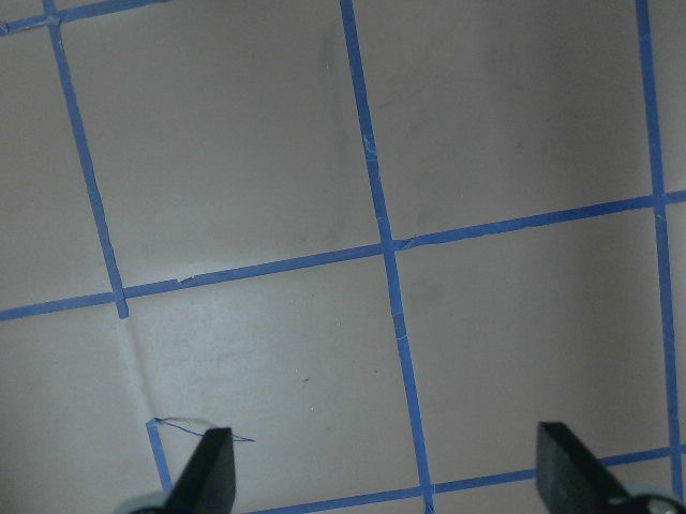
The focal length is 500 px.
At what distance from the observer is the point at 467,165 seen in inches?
16.85

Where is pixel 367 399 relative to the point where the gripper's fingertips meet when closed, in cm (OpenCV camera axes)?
(0.9, 7.6, 30.4)

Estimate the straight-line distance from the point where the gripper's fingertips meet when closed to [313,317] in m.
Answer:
0.294

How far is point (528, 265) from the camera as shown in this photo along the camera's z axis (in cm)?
44.2

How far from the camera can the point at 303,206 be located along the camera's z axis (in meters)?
0.435

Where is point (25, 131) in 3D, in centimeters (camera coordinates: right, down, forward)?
(-27.5, -10.9, 42.7)

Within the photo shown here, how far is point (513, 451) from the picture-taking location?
1.546 feet

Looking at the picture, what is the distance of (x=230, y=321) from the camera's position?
0.453 metres

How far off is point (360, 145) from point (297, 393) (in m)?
0.233

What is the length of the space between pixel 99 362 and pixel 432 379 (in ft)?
1.013

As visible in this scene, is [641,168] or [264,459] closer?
[641,168]

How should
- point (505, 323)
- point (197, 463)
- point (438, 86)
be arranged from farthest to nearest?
point (505, 323) → point (438, 86) → point (197, 463)

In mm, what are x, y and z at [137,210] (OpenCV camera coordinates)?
(-182, -41, 437)

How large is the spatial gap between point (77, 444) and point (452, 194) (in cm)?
42.3

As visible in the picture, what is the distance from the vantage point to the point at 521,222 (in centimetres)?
43.6

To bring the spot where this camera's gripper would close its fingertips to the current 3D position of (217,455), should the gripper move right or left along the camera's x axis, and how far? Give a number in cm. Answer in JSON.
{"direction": "left", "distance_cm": 4.5}

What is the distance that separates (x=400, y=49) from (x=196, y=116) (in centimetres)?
18.0

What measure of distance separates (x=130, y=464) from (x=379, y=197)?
348mm

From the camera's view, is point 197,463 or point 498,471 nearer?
point 197,463

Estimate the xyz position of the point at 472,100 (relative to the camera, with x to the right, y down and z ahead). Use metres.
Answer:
(0.107, -0.132, 0.419)

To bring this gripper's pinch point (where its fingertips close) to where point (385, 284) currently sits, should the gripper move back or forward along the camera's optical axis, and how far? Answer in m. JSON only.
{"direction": "forward", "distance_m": 0.286}

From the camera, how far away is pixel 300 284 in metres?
0.447

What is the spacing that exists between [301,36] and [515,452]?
1.381 ft

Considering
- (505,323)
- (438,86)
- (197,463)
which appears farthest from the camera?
(505,323)

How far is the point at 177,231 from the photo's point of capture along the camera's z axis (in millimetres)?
440

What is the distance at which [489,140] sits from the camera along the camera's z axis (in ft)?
1.392

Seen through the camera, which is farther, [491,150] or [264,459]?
[264,459]
